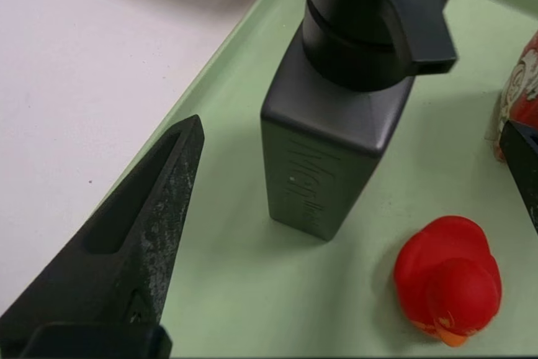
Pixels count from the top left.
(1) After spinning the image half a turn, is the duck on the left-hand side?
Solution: Yes.
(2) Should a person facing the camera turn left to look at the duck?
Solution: Yes.
